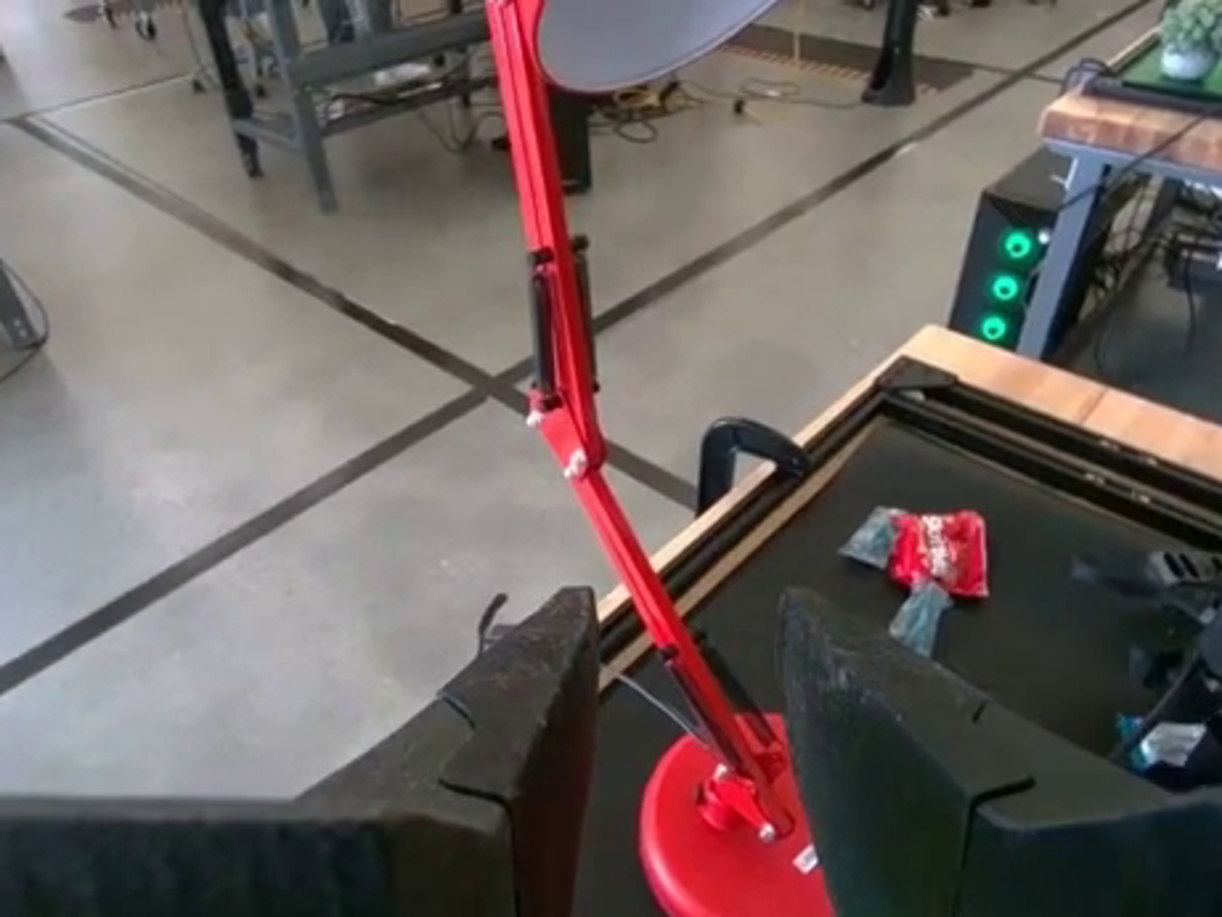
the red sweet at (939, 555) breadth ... 0.070 metres
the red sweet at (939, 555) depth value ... 0.660 metres
